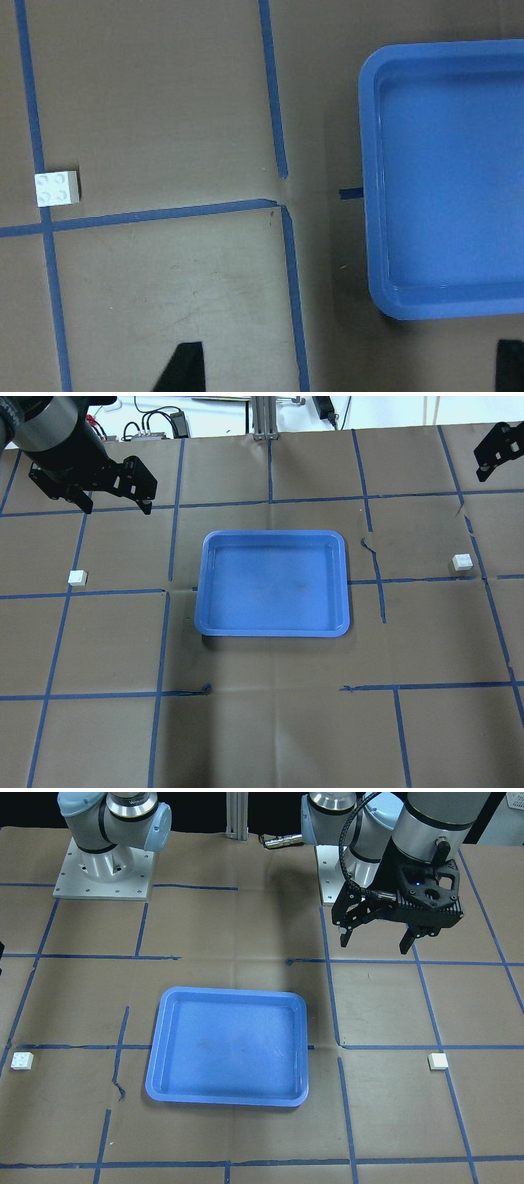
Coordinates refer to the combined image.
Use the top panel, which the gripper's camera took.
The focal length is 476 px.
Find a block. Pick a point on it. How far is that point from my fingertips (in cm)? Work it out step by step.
Where the fingertips would meet: pixel (352, 345), depth ≈ 16.0 cm
Block: pixel (58, 189), depth ≈ 47.5 cm
Forward = object depth − fingertip depth = 47.5 − 16.0 = 31.5 cm
Right of the fingertips ≈ -27.1 cm
Down from the fingertips ≈ -4.2 cm
Distance = √(forward² + right² + down²) = √(31.5² + (-27.1)² + (-4.2)²) = 41.8 cm
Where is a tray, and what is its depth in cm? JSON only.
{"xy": [366, 183], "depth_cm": 45.6}
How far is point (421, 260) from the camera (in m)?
0.49
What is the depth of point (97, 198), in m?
0.48
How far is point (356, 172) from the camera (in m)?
0.49
